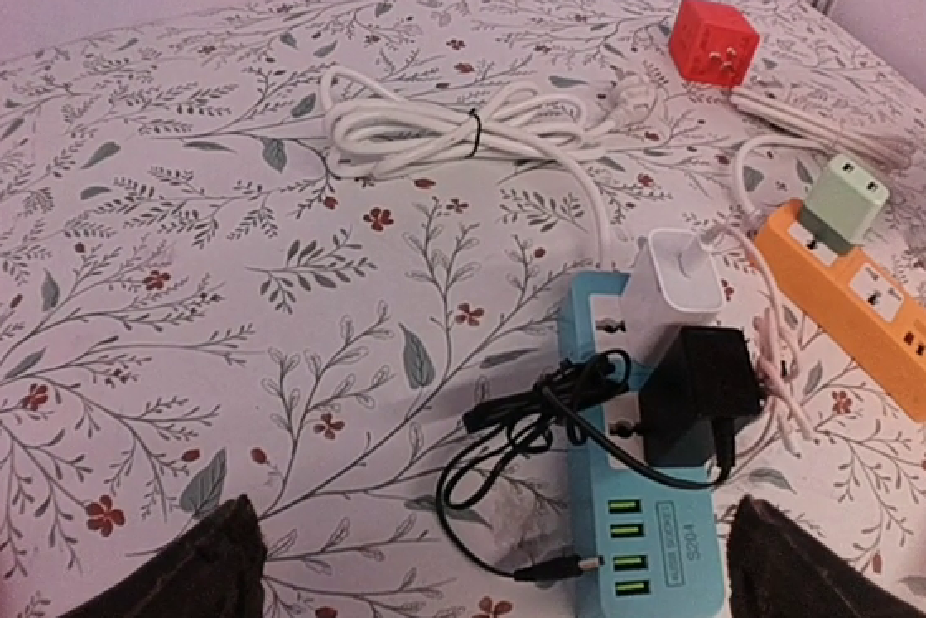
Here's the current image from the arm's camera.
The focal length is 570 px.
If the robot kept only the right half of the image, would the black adapter at (699, 396) still be visible?
(A) yes
(B) no
(A)
Which of right or left would make the claim 'the black adapter at (699, 396) isn't on the gripper's ___' the truth, judging by the camera view?
(A) left
(B) right
(A)
Turning the picture 90 degrees clockwise into portrait, which half would hold the teal power strip, the bottom or top?
(A) top
(B) bottom
(B)
